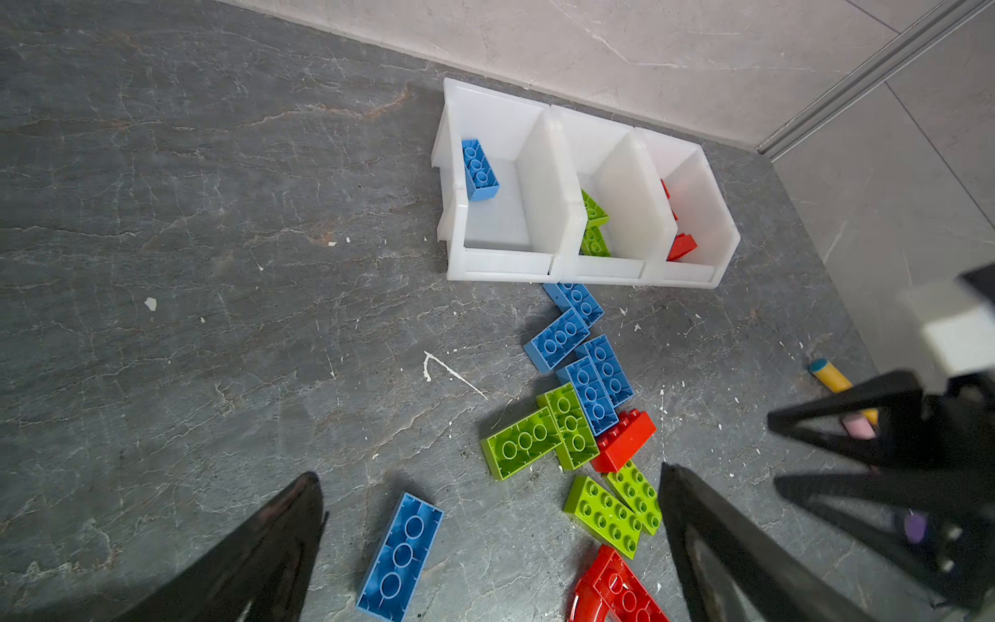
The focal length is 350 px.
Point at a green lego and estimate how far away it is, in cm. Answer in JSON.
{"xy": [602, 514], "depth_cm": 29.4}
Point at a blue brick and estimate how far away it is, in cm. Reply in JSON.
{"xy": [399, 562], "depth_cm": 23.6}
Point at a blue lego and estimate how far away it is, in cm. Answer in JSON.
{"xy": [578, 372], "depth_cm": 33.7}
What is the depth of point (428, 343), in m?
0.316
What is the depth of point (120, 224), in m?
0.264
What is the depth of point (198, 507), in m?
0.222
